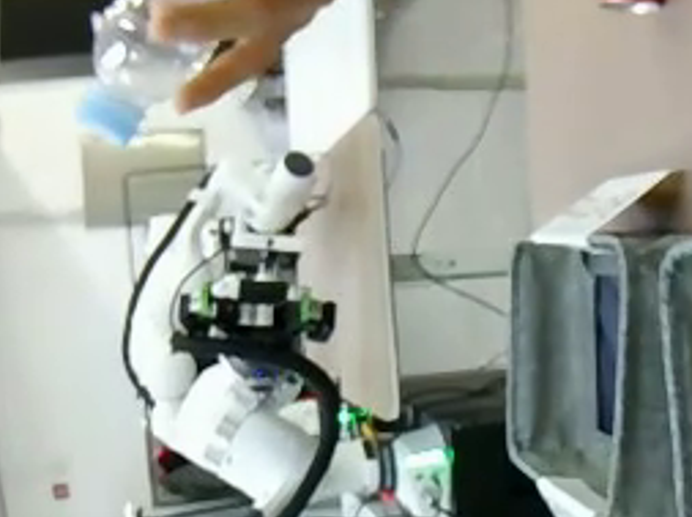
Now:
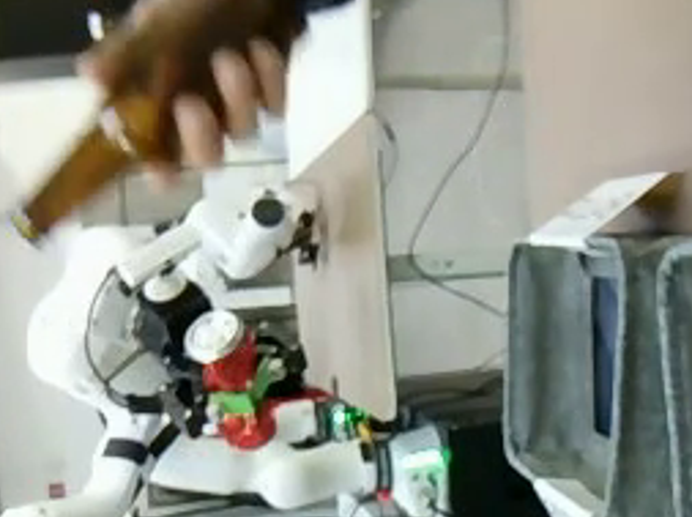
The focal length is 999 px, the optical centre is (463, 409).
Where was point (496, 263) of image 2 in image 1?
[498, 263]
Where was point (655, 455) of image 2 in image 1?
[657, 453]
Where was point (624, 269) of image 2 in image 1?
[627, 267]
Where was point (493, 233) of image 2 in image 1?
[496, 233]
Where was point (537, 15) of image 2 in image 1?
[539, 13]
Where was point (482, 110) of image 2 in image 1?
[485, 110]
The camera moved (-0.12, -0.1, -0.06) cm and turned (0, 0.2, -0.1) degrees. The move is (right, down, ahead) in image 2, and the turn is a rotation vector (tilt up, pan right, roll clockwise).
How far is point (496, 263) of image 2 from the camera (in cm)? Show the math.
In image 1: (498, 263)
Lens distortion: small
With the camera's turn undone = (498, 263) rotated by (0, -0.2, 0.1) degrees = (495, 263)
Disparity in x = 495 − 496 = -1 px, too small to triangulate
Depth by eye ≈ 251.4 cm
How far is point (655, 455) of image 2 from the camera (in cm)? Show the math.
In image 1: (657, 453)
Lens distortion: small
With the camera's turn undone = (657, 453) rotated by (0, -0.2, 0.1) degrees = (653, 453)
Disparity in x = 653 − 655 = -2 px, too small to triangulate
Depth by eye ≈ 74.0 cm
